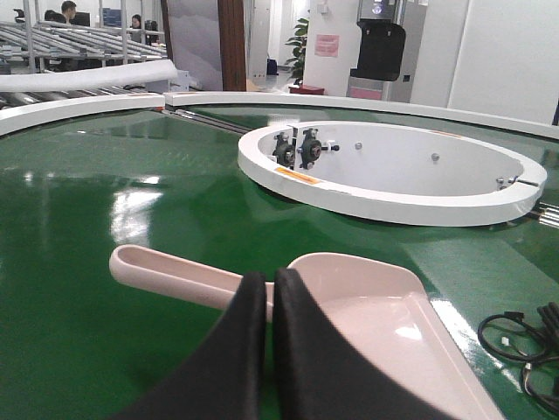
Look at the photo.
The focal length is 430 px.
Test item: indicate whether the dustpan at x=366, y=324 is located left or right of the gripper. Right.
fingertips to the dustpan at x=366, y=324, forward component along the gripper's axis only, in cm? 21.8 centimetres.
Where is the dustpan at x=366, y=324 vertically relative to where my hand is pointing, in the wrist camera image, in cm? 18.5 centimetres down.
